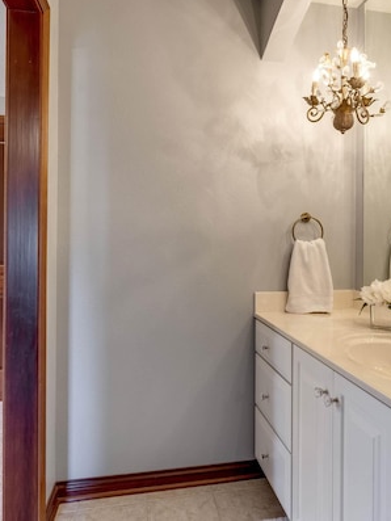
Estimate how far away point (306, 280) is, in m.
1.873
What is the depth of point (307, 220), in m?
1.951
